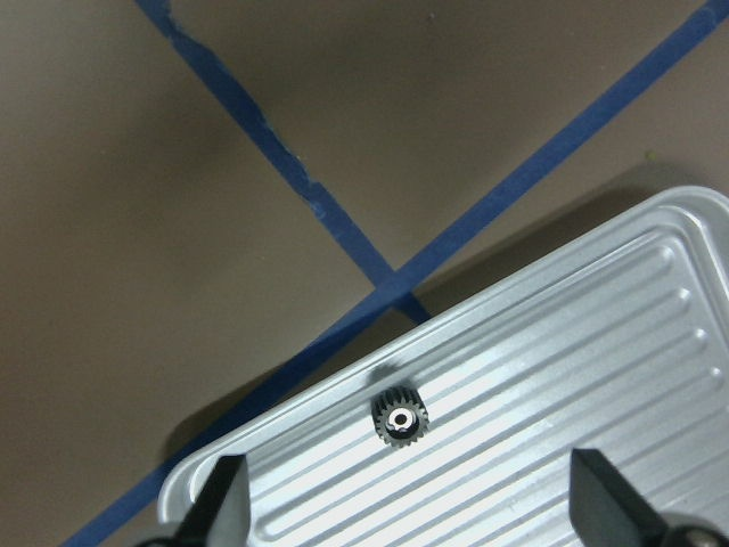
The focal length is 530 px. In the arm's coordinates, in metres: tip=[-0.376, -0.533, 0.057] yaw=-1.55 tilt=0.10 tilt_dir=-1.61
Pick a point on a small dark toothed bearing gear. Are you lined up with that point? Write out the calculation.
Small dark toothed bearing gear: pixel (399, 409)
Going straight down, the gripper lands at: (385, 406)
Gap right in the picture ≈ 0.006 m
Gap up in the picture ≈ -0.002 m
Picture right, in the arm's axes = (cos(yaw), sin(yaw)) = (cos(-1.55), sin(-1.55)) = (0.021, -1.000)
Picture up, in the arm's axes = (-sin(yaw), cos(yaw)) = (1.000, 0.021)
Move = gap right × picture right + gap up × picture up = 0.006 × (0.021, -1.000) + (-0.002) × (1.000, 0.021) = (-0.002, -0.006) m
Goal = tip + move = (-0.376, -0.533) + (-0.002, -0.006) = (-0.378, -0.539) m
Distance to move = √((-0.002)² + (-0.006)²) = 0.006 m
Lined up (within 0.02 m)? 0.006 < 0.02, so yes
